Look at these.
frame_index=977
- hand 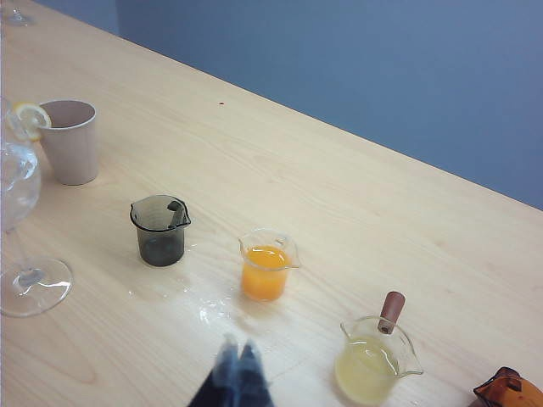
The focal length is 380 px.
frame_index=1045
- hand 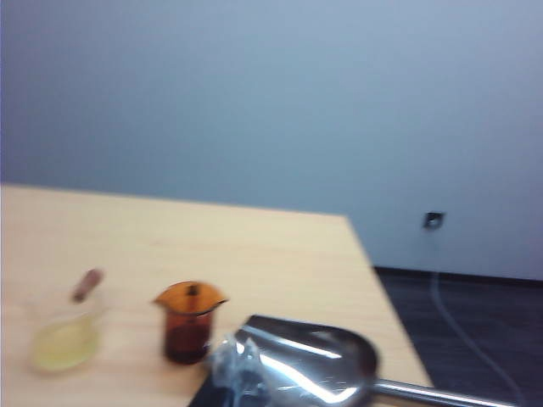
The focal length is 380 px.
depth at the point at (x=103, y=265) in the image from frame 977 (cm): 42.9
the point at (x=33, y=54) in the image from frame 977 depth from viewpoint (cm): 79.2
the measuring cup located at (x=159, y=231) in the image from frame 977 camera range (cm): 40.5
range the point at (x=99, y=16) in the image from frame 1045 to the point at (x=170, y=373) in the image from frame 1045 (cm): 163.8
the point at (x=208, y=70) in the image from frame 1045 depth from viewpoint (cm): 166.5
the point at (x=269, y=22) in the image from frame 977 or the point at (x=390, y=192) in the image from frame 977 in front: point at (x=390, y=192) in the image from frame 977
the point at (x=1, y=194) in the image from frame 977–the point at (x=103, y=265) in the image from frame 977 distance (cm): 16.2
